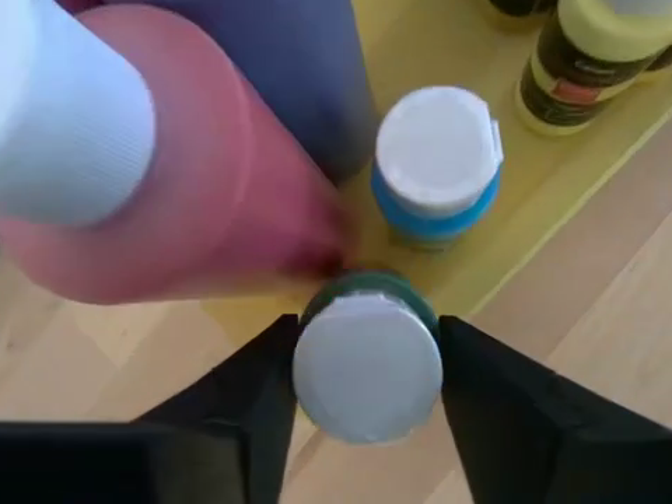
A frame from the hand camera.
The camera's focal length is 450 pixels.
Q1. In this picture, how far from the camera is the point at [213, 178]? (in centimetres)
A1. around 6 centimetres

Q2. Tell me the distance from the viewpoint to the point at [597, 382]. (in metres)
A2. around 0.18 metres

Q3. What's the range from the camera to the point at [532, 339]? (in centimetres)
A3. around 19 centimetres

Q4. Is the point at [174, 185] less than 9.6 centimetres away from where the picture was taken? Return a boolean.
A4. true

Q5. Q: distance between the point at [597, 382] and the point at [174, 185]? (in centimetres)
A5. around 18 centimetres

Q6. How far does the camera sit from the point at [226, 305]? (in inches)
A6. around 8 inches

